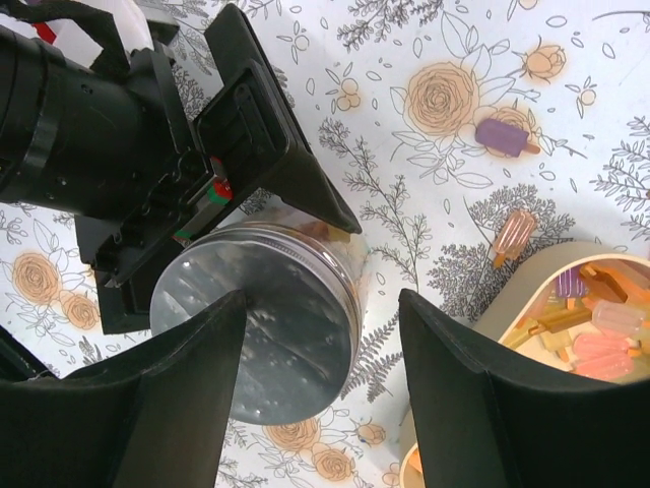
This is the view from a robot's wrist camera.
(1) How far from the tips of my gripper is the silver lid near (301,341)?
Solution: 1.8 centimeters
